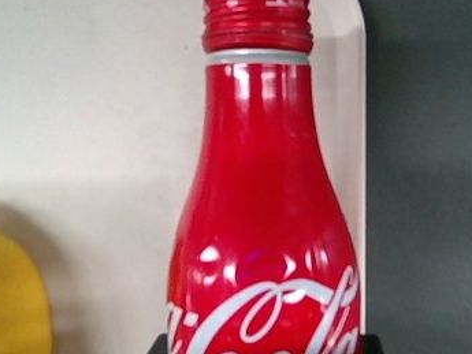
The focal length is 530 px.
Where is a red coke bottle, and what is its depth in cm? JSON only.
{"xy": [266, 289], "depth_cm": 11.7}
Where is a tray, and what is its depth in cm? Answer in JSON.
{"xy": [29, 90], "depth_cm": 19.6}
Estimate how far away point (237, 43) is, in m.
0.123
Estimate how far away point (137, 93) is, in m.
0.195
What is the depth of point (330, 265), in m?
0.123
